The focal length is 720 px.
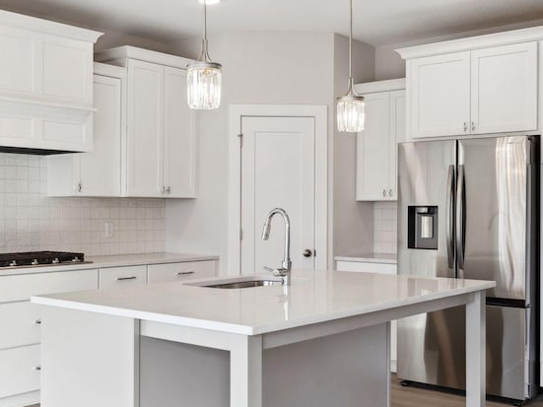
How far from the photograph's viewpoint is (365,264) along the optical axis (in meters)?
5.48

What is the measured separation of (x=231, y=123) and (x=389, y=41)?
1.55 meters

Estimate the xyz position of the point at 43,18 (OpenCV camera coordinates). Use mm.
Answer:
(-1632, -1330, 5056)

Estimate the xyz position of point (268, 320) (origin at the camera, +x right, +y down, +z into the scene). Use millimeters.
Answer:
(-12, 384, 2371)

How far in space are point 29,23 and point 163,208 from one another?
6.89 feet

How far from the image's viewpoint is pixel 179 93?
565cm

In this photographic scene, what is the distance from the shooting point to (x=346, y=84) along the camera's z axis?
583cm

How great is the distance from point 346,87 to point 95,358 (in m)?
3.67

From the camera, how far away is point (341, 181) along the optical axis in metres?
5.74

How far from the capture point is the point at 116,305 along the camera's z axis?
262 centimetres

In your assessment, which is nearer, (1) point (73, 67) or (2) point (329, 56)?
(1) point (73, 67)

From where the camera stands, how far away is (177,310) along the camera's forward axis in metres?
2.54

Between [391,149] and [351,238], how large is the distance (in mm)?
775

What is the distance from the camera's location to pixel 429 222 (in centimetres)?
505

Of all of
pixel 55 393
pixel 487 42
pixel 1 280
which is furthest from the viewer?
pixel 487 42

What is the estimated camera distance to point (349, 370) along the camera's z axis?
12.6ft

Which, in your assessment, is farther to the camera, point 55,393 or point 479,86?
point 479,86

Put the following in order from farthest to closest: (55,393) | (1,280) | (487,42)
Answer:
(487,42), (1,280), (55,393)

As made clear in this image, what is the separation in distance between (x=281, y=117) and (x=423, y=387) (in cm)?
223

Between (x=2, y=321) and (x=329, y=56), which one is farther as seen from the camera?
(x=329, y=56)

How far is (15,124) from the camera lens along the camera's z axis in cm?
437

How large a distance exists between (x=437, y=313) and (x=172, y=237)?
2235mm

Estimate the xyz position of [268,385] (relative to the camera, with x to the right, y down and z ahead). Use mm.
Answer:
(-16, 820, 3253)
